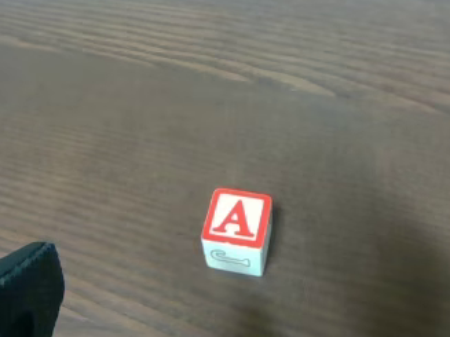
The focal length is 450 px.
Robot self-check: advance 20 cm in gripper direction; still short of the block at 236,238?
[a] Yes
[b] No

b

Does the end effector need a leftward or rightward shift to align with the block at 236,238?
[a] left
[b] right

a

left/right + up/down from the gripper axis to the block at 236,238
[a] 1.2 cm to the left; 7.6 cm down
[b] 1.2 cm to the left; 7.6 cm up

a

